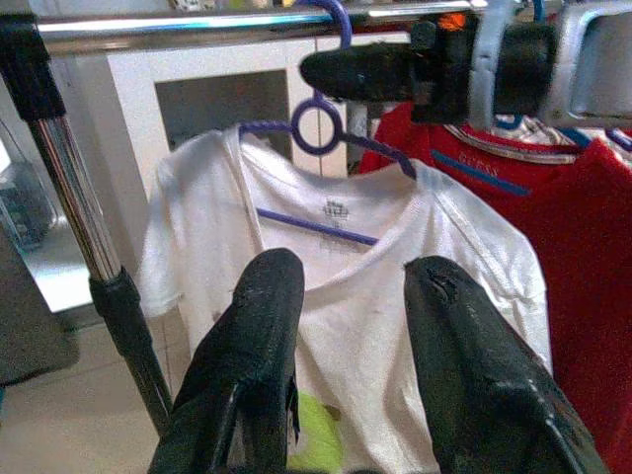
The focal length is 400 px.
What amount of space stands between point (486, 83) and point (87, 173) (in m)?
0.26

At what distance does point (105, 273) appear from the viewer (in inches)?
11.96

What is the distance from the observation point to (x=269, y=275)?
0.08 metres

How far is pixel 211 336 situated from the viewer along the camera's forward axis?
0.07 meters

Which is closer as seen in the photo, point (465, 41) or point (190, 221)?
point (465, 41)

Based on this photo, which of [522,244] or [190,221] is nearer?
[522,244]

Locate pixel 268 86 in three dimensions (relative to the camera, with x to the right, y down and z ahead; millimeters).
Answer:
(-106, -304, 805)

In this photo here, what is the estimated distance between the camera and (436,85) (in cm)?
22.7

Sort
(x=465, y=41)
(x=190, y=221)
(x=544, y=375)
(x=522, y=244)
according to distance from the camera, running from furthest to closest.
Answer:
(x=190, y=221)
(x=522, y=244)
(x=465, y=41)
(x=544, y=375)

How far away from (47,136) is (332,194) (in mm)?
215

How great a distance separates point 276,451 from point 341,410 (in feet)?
1.24

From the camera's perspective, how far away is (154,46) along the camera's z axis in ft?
0.84

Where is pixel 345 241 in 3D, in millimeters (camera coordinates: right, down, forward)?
(22, 4, 364)

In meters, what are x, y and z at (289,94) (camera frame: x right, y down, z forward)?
(-0.063, -0.292, 0.817)

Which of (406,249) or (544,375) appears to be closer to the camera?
(544,375)

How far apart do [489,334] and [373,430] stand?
1.243ft

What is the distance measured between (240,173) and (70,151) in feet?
0.46

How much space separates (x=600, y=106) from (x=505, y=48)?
5.5cm

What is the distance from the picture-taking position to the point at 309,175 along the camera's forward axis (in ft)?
1.20

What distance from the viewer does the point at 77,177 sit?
0.27 meters

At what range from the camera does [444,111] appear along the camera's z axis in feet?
0.77

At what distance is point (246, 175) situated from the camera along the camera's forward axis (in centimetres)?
37.1

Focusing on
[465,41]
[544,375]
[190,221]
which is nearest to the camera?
[544,375]
